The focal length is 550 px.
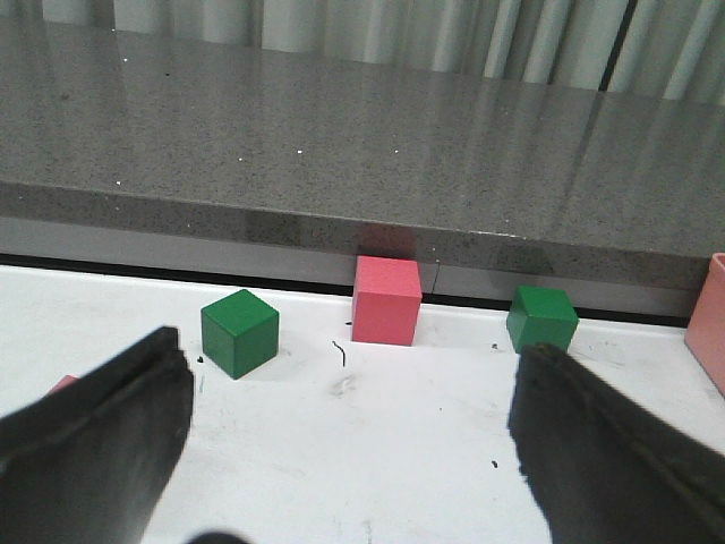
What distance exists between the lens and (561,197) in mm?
640

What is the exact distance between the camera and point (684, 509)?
0.066 meters

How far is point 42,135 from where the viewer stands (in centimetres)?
61.8

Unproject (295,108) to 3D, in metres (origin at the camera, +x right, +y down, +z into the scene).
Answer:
(-0.098, -0.198, 0.795)

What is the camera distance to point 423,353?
0.530m

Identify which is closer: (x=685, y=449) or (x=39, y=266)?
(x=685, y=449)

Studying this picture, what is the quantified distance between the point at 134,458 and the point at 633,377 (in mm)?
538

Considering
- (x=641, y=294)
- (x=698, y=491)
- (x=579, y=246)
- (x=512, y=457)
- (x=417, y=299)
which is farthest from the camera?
(x=641, y=294)

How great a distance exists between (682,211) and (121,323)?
616 mm

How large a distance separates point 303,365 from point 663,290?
1.251 feet

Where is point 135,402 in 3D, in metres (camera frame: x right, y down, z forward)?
(-0.035, 0.024, 0.085)

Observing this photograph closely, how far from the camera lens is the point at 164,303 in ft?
1.799

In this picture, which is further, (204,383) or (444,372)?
(444,372)

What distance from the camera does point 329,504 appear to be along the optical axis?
387 millimetres

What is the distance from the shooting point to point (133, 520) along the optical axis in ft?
0.294

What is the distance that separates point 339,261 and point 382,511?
0.253m

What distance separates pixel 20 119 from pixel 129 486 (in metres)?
0.694

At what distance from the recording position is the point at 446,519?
388mm

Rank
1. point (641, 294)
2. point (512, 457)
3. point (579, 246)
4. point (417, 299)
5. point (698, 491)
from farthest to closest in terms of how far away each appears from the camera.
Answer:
point (641, 294) > point (579, 246) > point (417, 299) > point (512, 457) > point (698, 491)

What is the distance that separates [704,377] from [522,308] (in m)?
0.187

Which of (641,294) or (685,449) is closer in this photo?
(685,449)

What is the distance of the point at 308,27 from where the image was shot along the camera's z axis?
107.8 centimetres

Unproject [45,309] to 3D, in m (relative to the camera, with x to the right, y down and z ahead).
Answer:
(-0.296, 0.059, 0.522)
